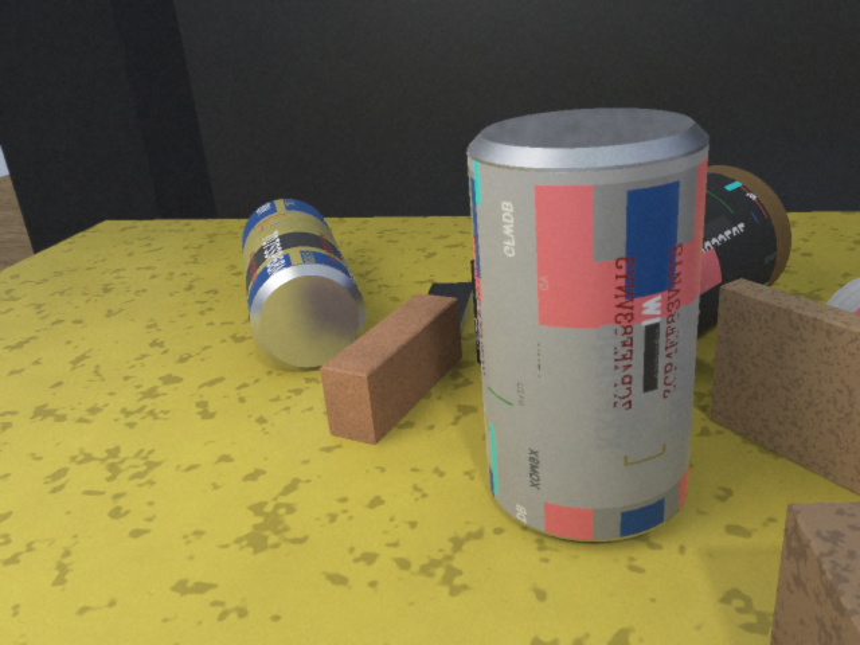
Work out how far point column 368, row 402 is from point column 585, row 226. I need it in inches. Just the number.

5.0

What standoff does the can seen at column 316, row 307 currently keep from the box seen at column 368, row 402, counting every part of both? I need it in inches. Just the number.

0.8

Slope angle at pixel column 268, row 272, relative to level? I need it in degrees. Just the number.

33

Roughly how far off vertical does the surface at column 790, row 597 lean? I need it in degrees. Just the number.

0

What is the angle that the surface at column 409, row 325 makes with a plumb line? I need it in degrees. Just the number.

89

